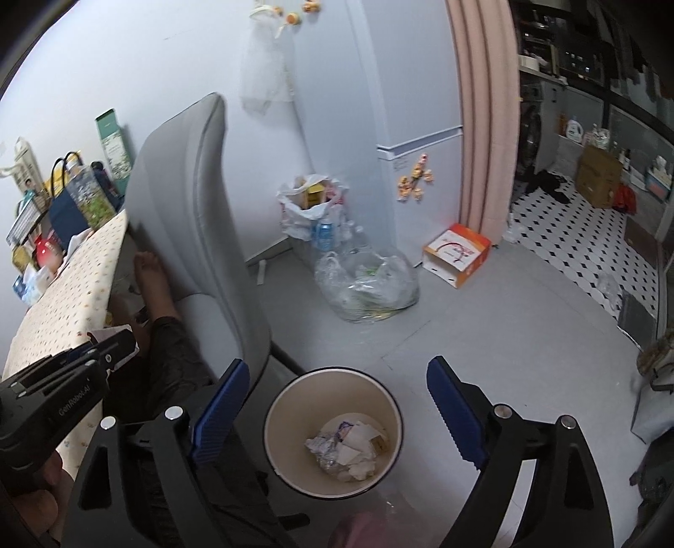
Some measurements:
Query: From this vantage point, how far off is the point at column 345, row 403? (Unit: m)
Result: 0.563 meters.
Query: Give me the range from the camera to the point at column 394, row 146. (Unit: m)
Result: 0.692 meters.
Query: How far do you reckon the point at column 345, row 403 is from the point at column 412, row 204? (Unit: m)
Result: 0.703 meters.
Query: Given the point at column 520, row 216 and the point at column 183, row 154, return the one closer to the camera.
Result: The point at column 183, row 154.
